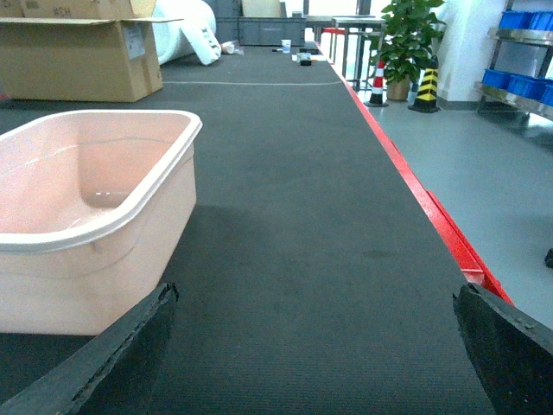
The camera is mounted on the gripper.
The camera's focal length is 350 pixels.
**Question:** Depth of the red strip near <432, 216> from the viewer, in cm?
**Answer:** The depth is 55.1 centimeters.

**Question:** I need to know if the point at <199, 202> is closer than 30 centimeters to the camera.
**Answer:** No

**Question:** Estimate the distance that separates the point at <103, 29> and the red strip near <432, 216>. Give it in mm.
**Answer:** Roughly 1093 millimeters in a straight line.

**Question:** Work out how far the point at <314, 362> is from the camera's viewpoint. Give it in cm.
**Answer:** Roughly 32.8 centimeters.

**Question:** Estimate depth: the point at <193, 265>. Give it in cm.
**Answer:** I'd estimate 44.3 centimeters.

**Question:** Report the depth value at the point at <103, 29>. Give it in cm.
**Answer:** It's about 105.2 centimeters away.

